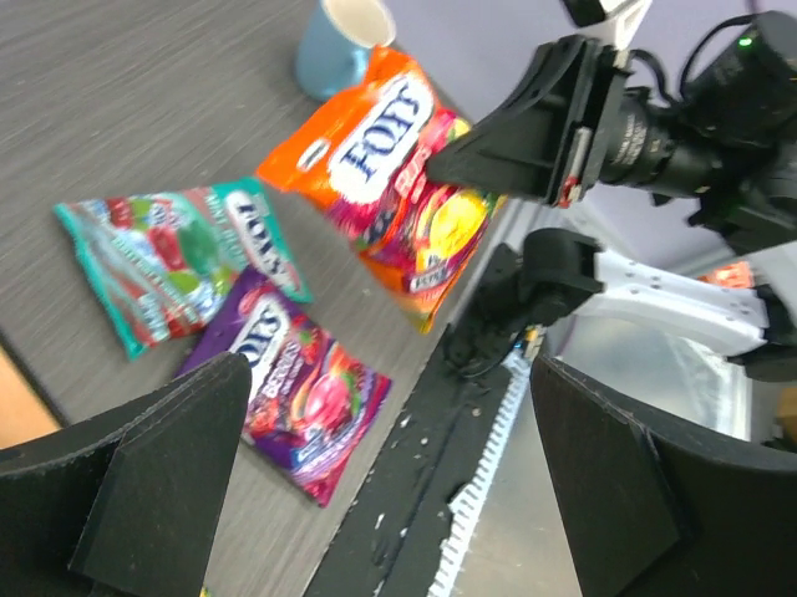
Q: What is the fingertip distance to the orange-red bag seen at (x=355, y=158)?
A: The gap is 0.156 metres.
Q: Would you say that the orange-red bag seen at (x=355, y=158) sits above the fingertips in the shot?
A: Yes.
